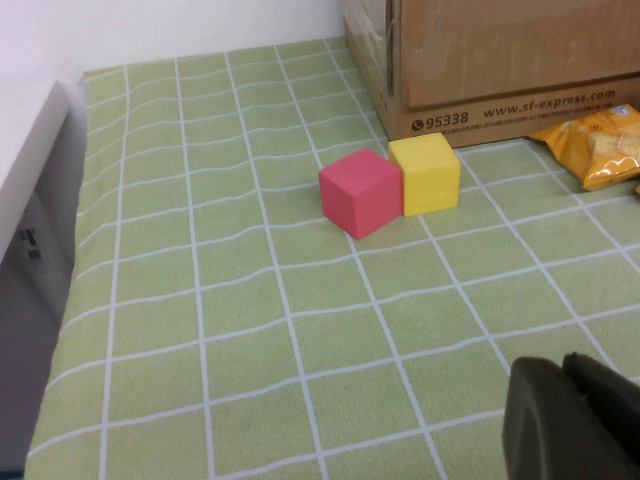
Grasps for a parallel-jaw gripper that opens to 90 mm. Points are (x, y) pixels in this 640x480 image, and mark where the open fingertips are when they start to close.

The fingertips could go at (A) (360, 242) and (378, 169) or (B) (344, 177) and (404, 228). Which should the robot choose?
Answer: B

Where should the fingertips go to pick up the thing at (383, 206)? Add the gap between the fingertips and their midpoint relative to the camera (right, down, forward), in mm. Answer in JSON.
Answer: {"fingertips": [[310, 185], [371, 253]], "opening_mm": 83, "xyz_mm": [14, -20, 388]}

